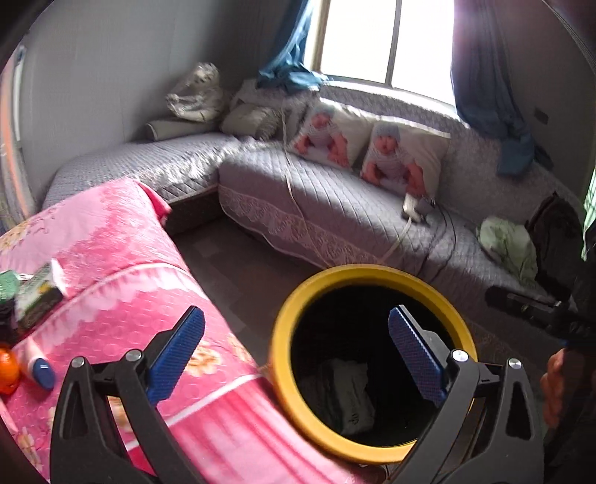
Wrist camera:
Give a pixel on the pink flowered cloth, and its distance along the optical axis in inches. (112, 253), 9.1 inches
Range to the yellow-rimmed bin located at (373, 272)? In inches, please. Its depth is about 12.8 inches.
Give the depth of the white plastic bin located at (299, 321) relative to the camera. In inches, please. I don't see the white plastic bin anywhere in the frame.
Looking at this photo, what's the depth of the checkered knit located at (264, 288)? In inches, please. I don't see the checkered knit anywhere in the frame.
